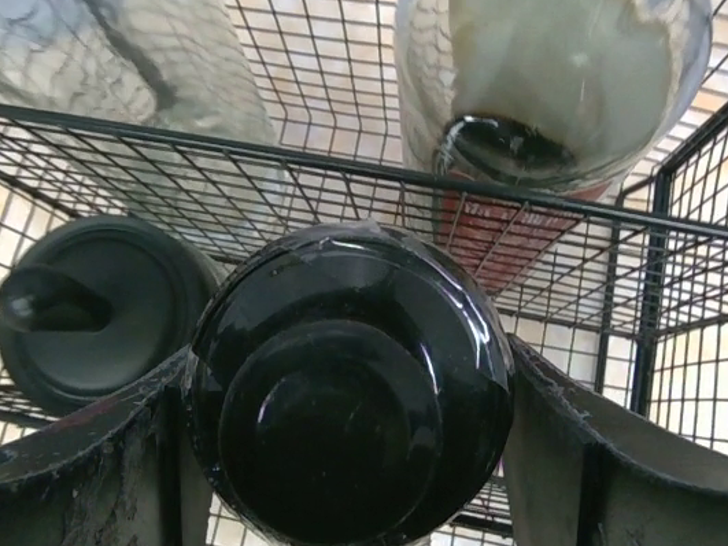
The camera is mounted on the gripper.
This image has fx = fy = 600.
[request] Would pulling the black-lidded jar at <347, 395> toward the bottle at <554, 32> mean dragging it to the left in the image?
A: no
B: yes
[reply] A: no
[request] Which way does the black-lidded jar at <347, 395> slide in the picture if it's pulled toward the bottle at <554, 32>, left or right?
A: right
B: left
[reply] A: right
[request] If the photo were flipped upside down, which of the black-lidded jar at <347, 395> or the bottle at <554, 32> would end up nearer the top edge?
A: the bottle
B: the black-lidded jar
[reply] B: the black-lidded jar
